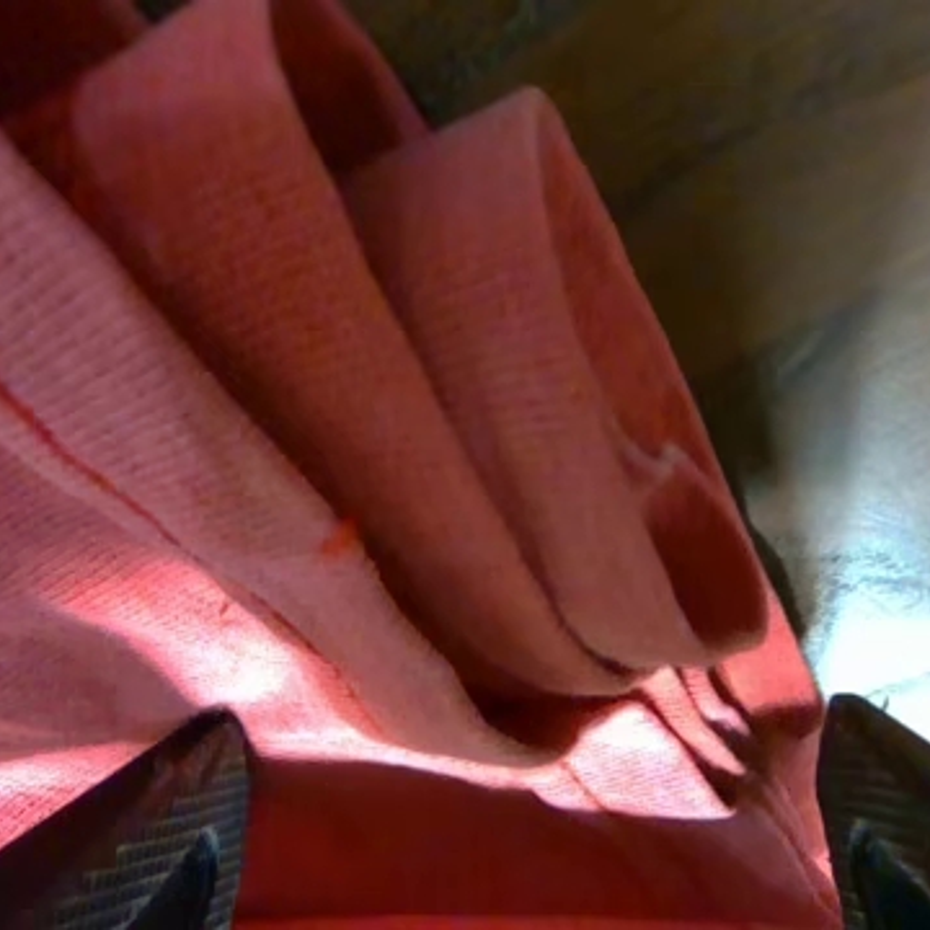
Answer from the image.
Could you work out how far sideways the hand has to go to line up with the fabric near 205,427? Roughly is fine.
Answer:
left: 2 centimetres
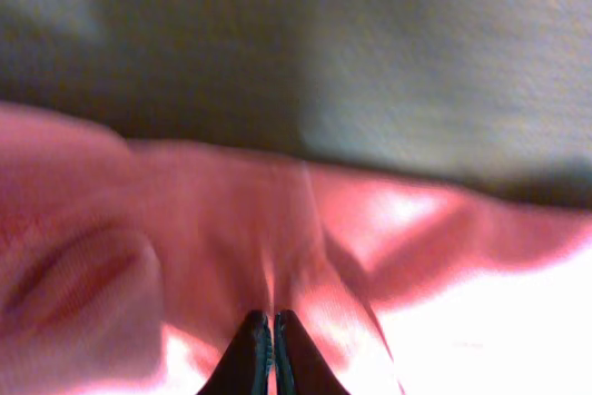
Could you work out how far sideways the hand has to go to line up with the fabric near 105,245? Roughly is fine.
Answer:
left: 4 centimetres
